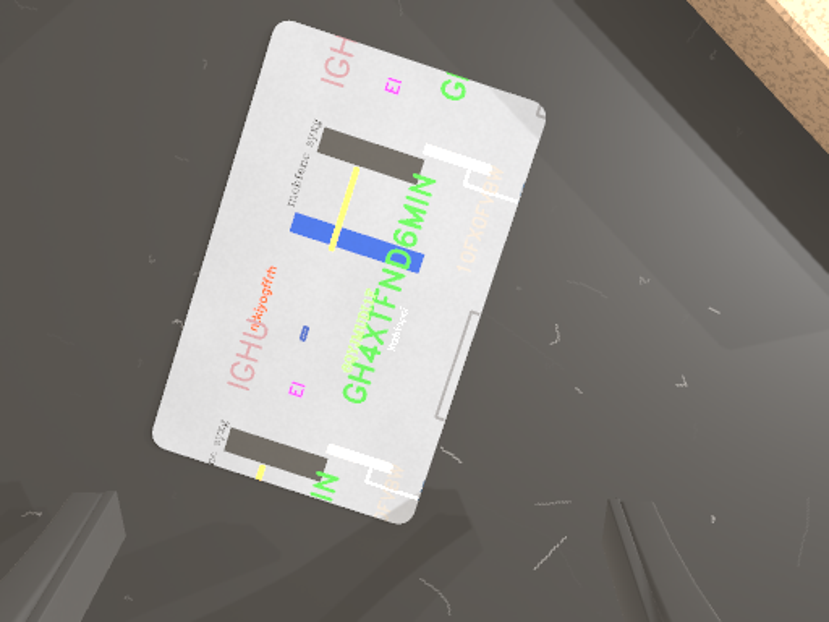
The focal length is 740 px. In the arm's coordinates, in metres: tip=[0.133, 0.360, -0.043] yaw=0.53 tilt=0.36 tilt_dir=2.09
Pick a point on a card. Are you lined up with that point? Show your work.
Card: at (347, 271)
Going straight down, the gripper lands at: (373, 466)
Offset right in the picture ≈ -0.006 m
Offset up in the picture ≈ 0.038 m
Picture right, in the arm's axes = (cos(yaw), sin(yaw)) = (cos(0.53), sin(0.53)) = (0.863, 0.506)
Picture up, in the arm's axes = (-sin(yaw), cos(yaw)) = (-0.506, 0.863)
Move = offset right * picture right + offset up * picture up = -0.006 * (0.863, 0.506) + 0.038 * (-0.506, 0.863) = (-0.024, 0.030) m
New position = tip + move = (0.133, 0.360) + (-0.024, 0.030) = (0.109, 0.390) m
Distance to move = sqrt((-0.024)^2 + 0.030^2) = 0.038 m
Lined up (within 0.02 m)? 0.038 >= 0.02, so no
